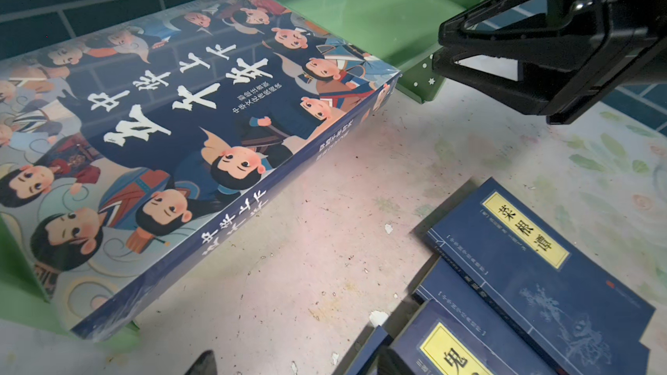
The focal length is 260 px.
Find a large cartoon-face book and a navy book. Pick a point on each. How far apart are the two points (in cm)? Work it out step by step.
Large cartoon-face book: at (132, 137), depth ≈ 14.3 cm
Navy book: at (444, 287), depth ≈ 26.4 cm
Gap in the image plane ≈ 26.4 cm
Depth gap = 26.4 − 14.3 = 12.1 cm
Distance = √(gap in the image plane² + depth gap²) = √(26.4² + 12.1²) = 29.0 cm
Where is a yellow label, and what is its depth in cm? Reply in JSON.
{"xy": [551, 251], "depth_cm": 28.7}
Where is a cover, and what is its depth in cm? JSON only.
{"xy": [577, 315], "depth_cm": 25.4}
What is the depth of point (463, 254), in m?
0.275
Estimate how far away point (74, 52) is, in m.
0.178
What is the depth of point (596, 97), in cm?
15.8
